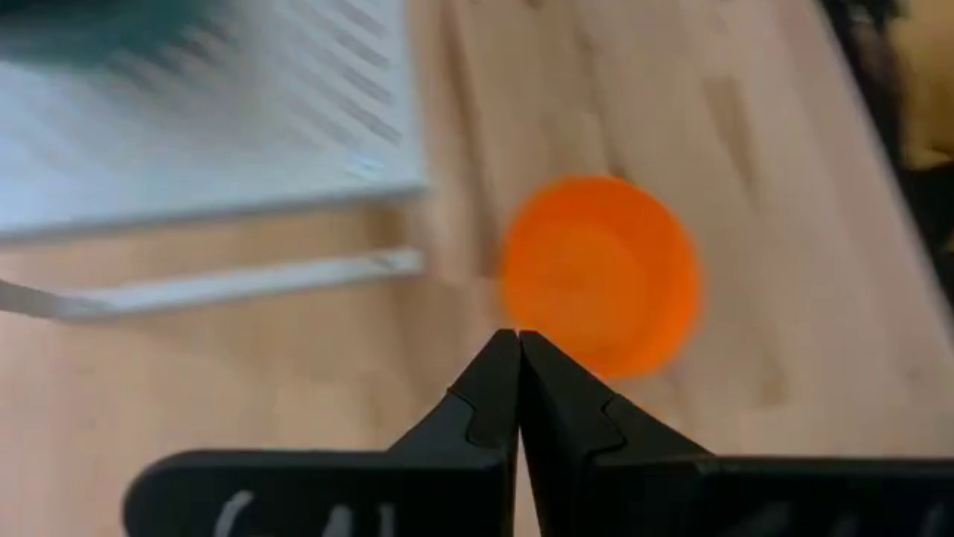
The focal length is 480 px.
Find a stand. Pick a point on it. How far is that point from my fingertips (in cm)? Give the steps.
Where the fingertips would meet: pixel (525, 357), depth ≈ 11.0 cm
Stand: pixel (599, 276), depth ≈ 32.2 cm
Ahead = object depth - fingertip depth = 32.2 - 11.0 = 21.2 cm
Right of the fingertips ≈ 6.9 cm
Down from the fingertips ≈ -1.6 cm
Straight-line distance = √(ahead² + right² + down²) = √(21.2² + 6.9² + (-1.6)²) = 22.4 cm
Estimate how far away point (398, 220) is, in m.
0.324
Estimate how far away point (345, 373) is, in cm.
29.3
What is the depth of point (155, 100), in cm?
17.7
